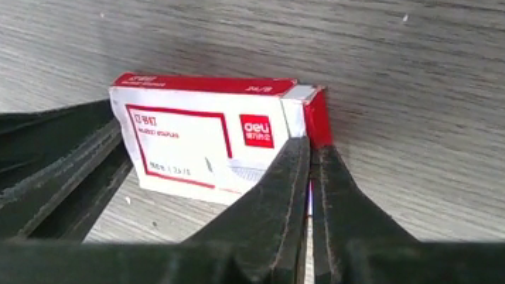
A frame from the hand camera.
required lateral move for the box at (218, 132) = left
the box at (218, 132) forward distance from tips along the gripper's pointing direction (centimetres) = 1.1
